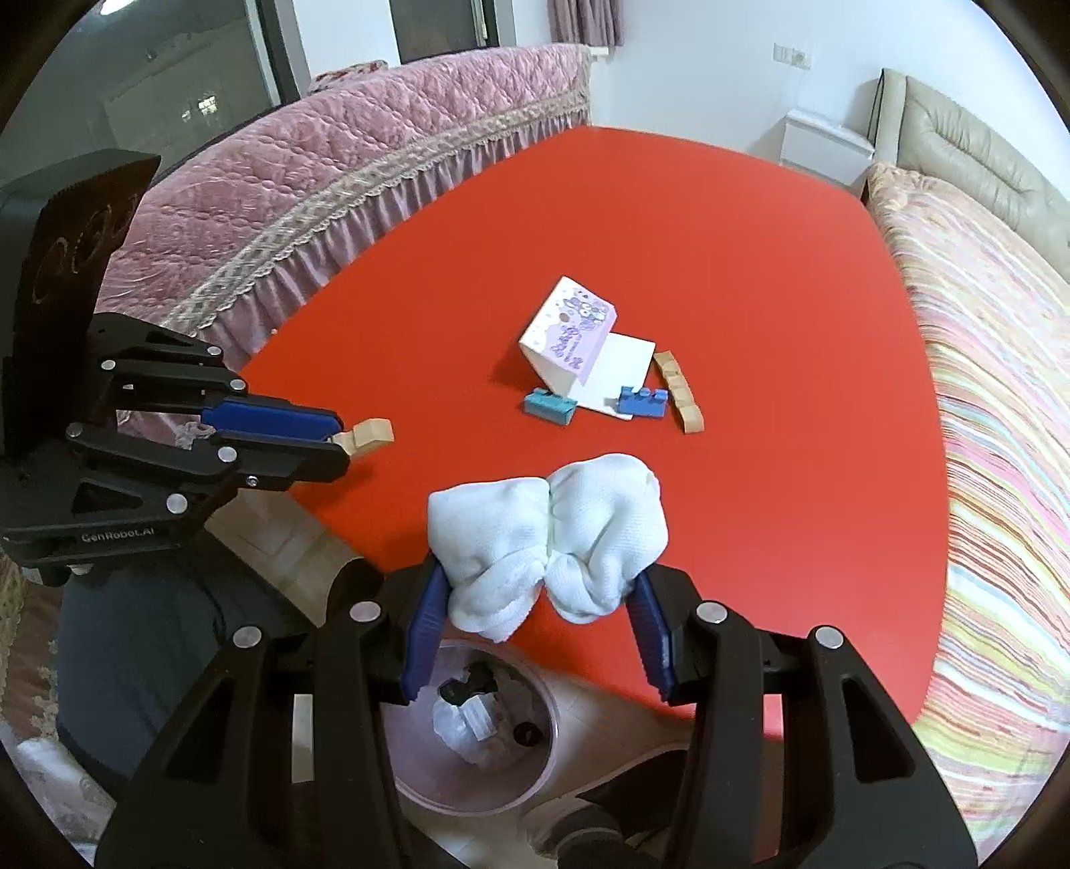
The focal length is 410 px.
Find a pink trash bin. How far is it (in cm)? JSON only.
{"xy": [467, 728], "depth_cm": 47.0}
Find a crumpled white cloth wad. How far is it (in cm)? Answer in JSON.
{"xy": [545, 534], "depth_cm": 10.1}
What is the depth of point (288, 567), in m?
0.614
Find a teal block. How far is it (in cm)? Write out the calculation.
Location: (550, 406)
Endpoints: (525, 397), (572, 415)
Span in pixels = sqrt((572 - 525)^2 + (415 - 397)^2) = 50 px
Physical span ≈ 2.8 cm
Depth = focal length * physical span / span in pixels = 410 * 2.8 / 50 = 23.0 cm
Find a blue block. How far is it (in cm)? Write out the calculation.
Location: (643, 401)
Endpoints: (617, 401), (667, 403)
Span in pixels = sqrt((667 - 617)^2 + (403 - 401)^2) = 50 px
Physical span ≈ 2.7 cm
Depth = focal length * physical span / span in pixels = 410 * 2.7 / 50 = 22.1 cm
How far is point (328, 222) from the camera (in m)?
0.391
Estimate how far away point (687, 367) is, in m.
0.239
